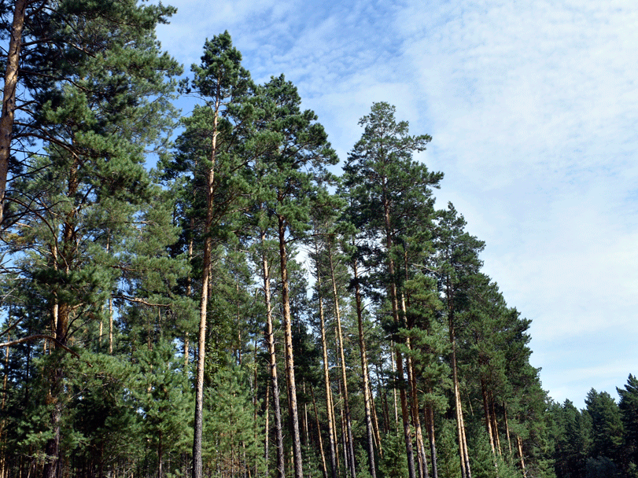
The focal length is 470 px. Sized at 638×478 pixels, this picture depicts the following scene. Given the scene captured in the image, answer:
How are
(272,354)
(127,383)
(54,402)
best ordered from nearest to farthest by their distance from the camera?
(127,383), (54,402), (272,354)

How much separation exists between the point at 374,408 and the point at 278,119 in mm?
26721

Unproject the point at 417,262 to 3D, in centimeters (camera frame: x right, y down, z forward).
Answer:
(452, 109, 2305)

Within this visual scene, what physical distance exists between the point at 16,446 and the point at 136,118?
36.8ft

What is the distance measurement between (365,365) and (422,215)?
797 centimetres

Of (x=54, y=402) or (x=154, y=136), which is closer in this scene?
(x=54, y=402)

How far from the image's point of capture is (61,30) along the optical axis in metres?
10.1

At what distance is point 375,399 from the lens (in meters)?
45.9

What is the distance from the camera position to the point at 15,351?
3233 cm

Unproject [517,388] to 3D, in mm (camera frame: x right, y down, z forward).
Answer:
(15691, 12059, 40396)

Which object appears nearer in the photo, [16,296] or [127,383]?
[127,383]

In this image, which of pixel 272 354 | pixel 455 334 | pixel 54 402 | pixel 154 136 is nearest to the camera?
pixel 54 402

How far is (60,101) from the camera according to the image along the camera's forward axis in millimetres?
10012

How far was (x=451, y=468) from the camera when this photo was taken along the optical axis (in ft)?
106

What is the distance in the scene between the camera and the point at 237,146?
16.5 m

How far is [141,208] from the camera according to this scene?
57.2 ft

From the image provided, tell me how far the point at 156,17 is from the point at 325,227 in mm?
16741

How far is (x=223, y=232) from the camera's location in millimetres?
14720

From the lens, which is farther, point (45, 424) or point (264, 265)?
point (264, 265)

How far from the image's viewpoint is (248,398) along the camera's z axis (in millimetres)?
26950

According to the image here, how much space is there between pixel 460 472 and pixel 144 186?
3171 centimetres

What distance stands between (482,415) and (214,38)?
39.9m

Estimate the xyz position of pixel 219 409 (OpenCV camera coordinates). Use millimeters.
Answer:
(-4510, 7623, 20760)
